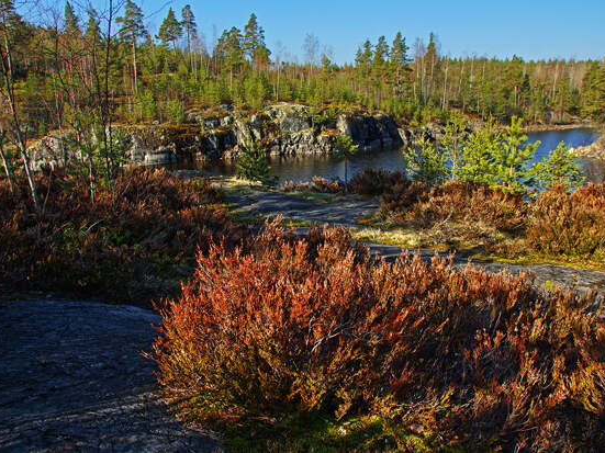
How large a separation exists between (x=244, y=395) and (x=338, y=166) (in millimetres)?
39548

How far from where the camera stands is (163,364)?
2.34 m

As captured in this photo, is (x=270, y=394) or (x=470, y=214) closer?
(x=270, y=394)

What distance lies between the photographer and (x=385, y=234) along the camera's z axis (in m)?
7.88

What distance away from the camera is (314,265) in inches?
158

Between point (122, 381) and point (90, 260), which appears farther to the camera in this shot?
point (90, 260)

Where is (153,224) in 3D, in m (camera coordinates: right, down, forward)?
(-2.55, -0.04, 6.08)

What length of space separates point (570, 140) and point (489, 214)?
59.7 m

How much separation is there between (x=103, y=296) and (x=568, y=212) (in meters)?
7.96

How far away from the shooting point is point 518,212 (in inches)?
308

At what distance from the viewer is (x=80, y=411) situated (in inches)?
78.6

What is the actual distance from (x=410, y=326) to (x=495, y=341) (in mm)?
555

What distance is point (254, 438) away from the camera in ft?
6.52

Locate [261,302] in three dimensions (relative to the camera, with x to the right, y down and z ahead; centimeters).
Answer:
(-26, 49, 228)

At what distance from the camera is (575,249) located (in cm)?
594

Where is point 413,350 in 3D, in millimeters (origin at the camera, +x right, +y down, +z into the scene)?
(718, 801, 2231)

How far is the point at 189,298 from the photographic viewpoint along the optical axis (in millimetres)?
2412

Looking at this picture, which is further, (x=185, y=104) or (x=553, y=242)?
(x=185, y=104)

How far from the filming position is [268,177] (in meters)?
21.6

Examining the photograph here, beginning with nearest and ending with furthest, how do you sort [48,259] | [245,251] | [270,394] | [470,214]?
[270,394], [48,259], [245,251], [470,214]

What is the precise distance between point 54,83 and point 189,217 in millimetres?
3938

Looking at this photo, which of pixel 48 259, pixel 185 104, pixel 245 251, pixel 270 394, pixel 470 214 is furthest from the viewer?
pixel 185 104

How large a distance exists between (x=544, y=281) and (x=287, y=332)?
4.34 metres
